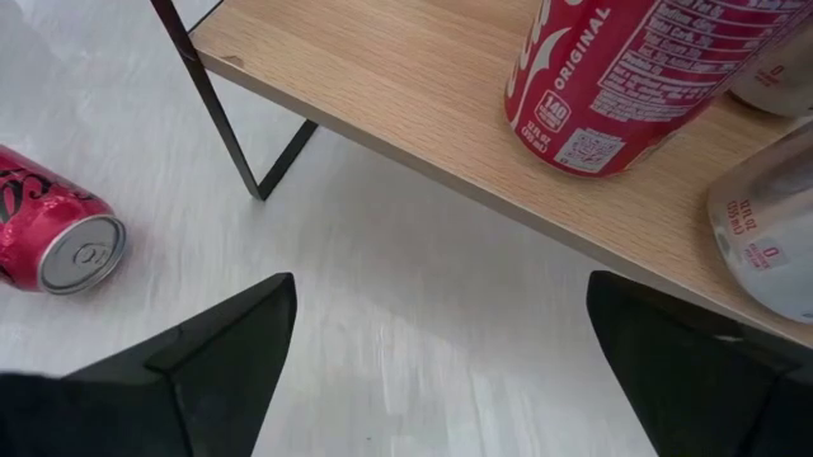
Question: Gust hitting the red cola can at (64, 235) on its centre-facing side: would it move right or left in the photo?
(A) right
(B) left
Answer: (B) left

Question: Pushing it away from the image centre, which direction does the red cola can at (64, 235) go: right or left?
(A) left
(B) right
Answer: (A) left

